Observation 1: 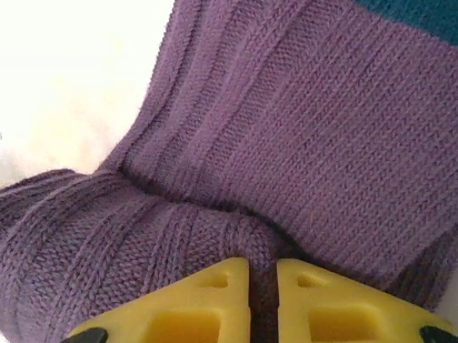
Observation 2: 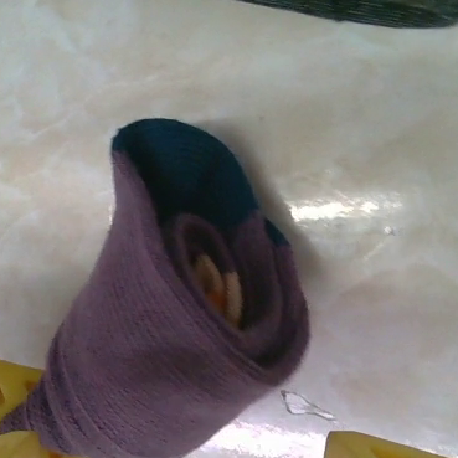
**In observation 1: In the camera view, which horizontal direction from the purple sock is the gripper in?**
left

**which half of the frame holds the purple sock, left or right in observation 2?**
left

